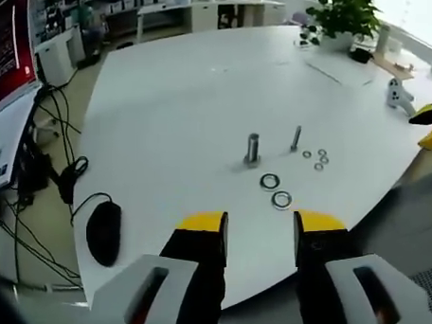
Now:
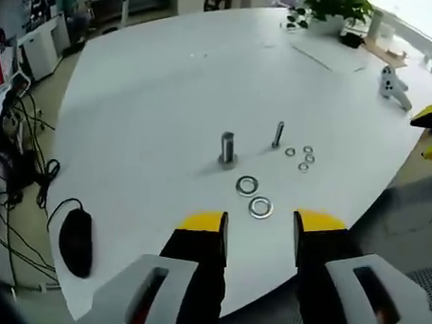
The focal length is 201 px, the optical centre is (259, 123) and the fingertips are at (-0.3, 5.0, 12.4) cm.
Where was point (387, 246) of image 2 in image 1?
[395, 240]
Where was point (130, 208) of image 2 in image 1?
[159, 201]
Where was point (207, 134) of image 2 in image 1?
[230, 137]
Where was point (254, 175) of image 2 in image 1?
[276, 173]
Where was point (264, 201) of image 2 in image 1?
[285, 195]
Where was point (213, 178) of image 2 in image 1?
[238, 176]
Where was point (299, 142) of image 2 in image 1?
[315, 146]
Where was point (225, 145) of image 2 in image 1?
[252, 145]
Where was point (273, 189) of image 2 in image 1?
[292, 185]
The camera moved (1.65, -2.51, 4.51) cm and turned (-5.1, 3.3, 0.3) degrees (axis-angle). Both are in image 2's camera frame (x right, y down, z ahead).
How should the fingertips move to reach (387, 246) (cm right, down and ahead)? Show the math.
In image 1: (395, 240)
Lens distortion: too large to triangulate
Depth by eye ≈ 21.8 cm
Right of the camera ≈ 19.9 cm
Down from the camera ≈ 19.1 cm
From the fingertips = (right, down, depth) − fingertips = (19.9, 19.1, 21.8) − (-0.3, 5.0, 12.4) = (20.2, 14.1, 9.4) cm
Between the fingers? no
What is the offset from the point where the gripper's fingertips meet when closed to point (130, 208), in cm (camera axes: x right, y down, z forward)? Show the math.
In image 1: (159, 201)
Lens distortion: too large to triangulate
Depth by eye ≈ 23.9 cm
Right of the camera ≈ -19.7 cm
Down from the camera ≈ 13.1 cm
From the fingertips = (right, down, depth) − fingertips = (-19.7, 13.1, 23.9) − (-0.3, 5.0, 12.4) = (-19.4, 8.1, 11.5) cm
Between the fingers? no
